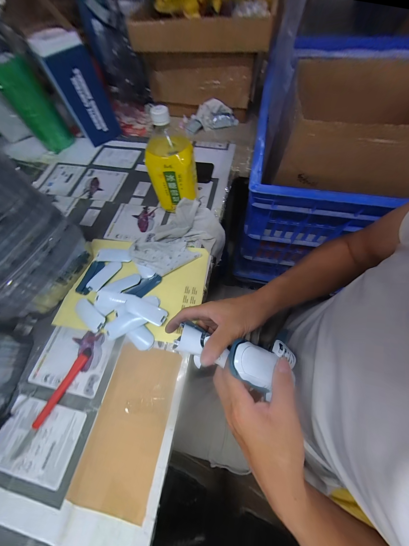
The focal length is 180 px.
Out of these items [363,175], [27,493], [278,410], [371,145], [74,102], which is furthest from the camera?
[74,102]

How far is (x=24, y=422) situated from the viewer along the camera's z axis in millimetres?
295

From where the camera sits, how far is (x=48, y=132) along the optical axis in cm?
58.0

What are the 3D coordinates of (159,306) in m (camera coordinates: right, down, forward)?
(-0.089, 0.066, 0.364)

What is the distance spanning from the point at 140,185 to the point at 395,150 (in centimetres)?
55.9

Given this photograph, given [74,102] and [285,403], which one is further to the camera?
[74,102]

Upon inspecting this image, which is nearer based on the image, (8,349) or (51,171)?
(8,349)

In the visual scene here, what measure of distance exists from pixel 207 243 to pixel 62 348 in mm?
352

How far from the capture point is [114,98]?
744 millimetres

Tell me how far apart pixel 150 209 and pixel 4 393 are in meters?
0.452

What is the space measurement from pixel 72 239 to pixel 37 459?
13.93 inches

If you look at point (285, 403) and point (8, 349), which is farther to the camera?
point (8, 349)

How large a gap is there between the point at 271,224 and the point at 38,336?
1.862ft

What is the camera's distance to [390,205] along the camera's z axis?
0.336 meters

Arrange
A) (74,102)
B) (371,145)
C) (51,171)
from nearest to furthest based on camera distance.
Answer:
(371,145) → (74,102) → (51,171)

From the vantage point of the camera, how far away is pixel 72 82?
0.483 m

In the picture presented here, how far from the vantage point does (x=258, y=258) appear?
2.070 ft

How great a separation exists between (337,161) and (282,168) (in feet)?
0.327

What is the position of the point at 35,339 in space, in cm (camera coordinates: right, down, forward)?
(-32.5, 12.7, 35.3)

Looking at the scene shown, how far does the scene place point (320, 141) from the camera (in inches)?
13.54

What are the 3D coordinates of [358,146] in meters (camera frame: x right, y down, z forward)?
(0.279, -0.229, 0.331)

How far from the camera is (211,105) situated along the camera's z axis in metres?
0.602

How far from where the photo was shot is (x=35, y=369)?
32.6 cm
